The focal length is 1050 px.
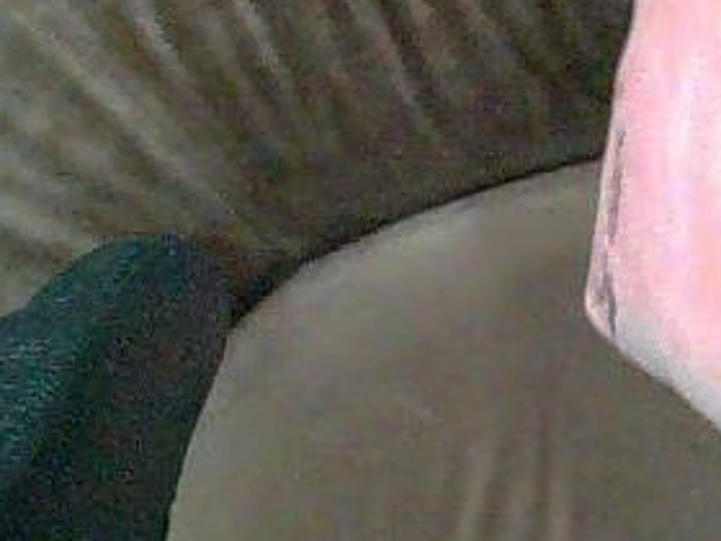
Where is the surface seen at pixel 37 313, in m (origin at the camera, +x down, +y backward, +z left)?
(0.003, -0.084, 0.025)

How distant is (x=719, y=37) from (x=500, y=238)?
0.289 metres

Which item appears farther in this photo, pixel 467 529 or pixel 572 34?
pixel 572 34

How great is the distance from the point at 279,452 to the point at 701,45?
0.356 m

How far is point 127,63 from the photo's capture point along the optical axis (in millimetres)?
640

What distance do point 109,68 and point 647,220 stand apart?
34.2 centimetres

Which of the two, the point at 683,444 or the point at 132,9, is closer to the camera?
the point at 683,444

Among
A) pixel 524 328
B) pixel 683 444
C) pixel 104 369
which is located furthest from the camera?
pixel 524 328

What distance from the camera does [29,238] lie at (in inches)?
24.95

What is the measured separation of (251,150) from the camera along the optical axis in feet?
2.223

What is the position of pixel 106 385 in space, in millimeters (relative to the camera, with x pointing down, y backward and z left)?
(8, -78, 18)

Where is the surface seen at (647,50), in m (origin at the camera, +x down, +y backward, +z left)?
(-0.097, -0.453, -0.127)

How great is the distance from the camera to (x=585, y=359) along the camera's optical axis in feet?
1.924

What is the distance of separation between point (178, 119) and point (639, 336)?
31.8 cm

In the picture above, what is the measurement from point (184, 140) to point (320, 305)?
142 millimetres

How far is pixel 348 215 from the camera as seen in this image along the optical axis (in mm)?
725

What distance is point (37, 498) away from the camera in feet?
0.225

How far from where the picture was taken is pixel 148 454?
8.5 centimetres

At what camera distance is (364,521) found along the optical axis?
0.579m

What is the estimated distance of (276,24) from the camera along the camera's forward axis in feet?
2.082

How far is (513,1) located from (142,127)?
0.239m

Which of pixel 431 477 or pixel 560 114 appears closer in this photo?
pixel 431 477

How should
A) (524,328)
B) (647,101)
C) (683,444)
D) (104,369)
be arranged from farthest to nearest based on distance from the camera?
(524,328) → (683,444) → (647,101) → (104,369)
